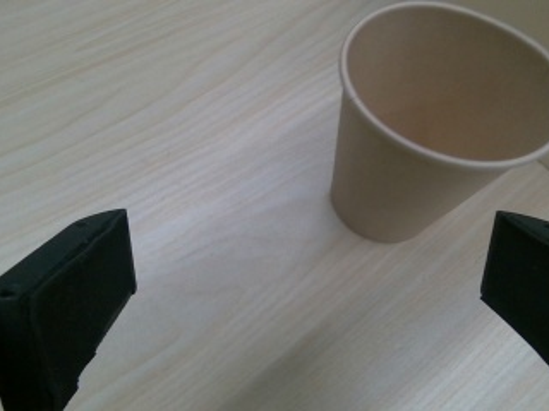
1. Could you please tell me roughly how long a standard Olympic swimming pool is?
A standard Olympic swimming pool is 50 metres long.
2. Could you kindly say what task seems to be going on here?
Possibly reaching to pick something up
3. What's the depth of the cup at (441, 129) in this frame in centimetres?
Approx. 17.5 centimetres
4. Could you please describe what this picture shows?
A plain light brown cup stands upright on a pale wood-grain surface, with the two dark fingers of a gripper visible at the left and right edges.
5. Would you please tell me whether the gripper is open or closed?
The gripper is open.
